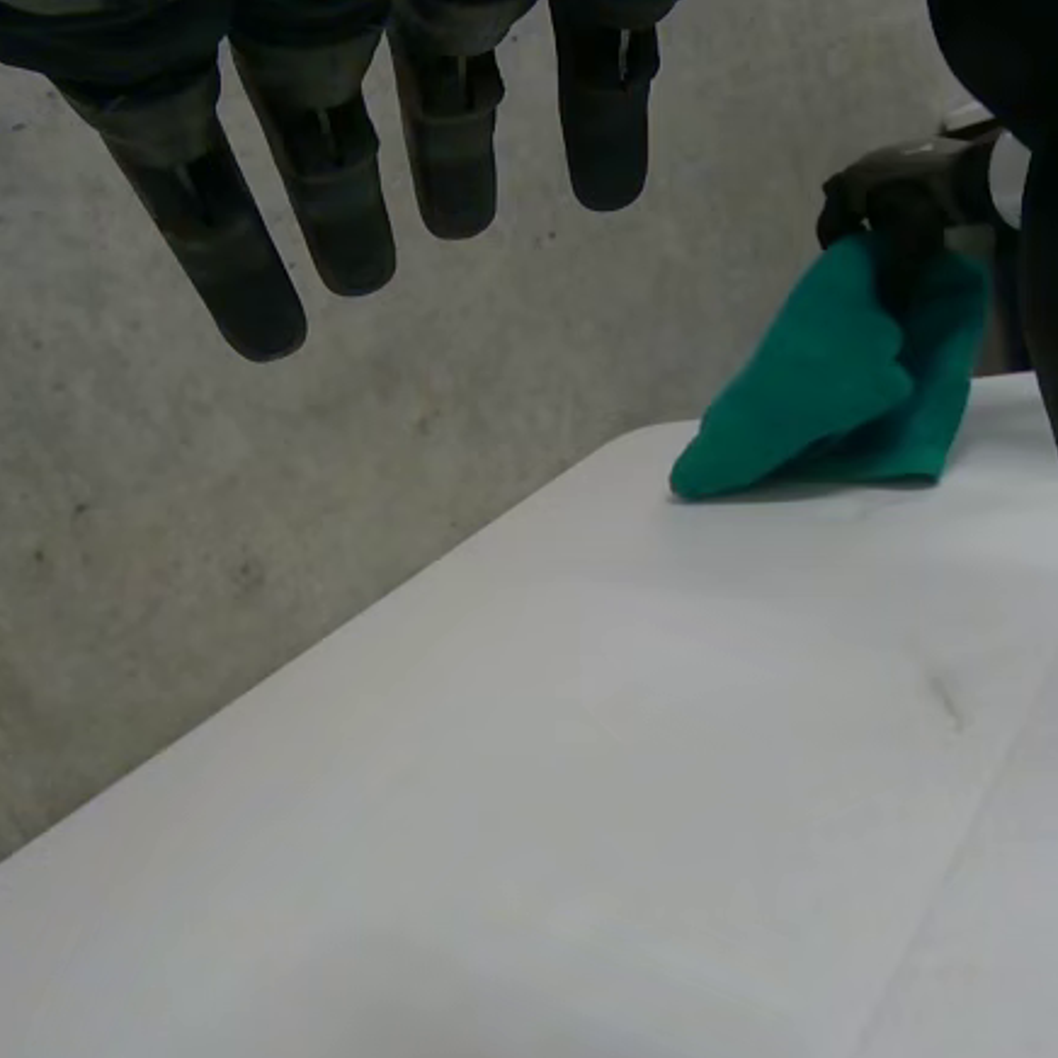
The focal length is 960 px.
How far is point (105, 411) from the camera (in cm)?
62.4
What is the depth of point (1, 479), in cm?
57.9
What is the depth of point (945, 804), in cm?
34.4
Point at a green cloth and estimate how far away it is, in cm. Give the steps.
Location: (852, 396)
Opposite edges: (809, 479), (865, 235)
Apparent size = √((865 − 809)² + (479 − 235)²) = 250 px
Actual size ≈ 16.8 cm
Distance from the camera = focal length × actual size ÷ apparent size = 960 × 16.8 ÷ 250 = 64.5 cm
